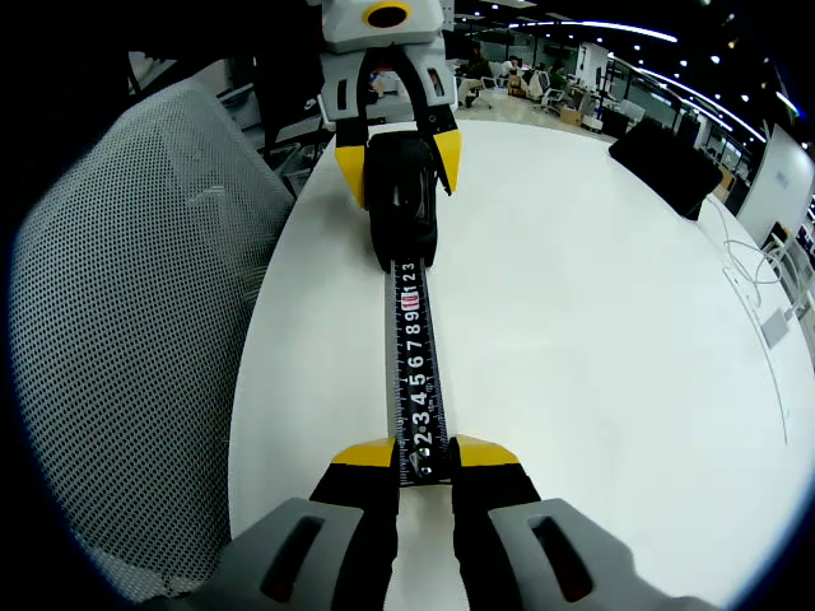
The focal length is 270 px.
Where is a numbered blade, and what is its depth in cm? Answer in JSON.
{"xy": [423, 439], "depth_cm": 11.6}
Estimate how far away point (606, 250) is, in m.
0.20
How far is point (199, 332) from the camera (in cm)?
14.9
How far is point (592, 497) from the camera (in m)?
0.10
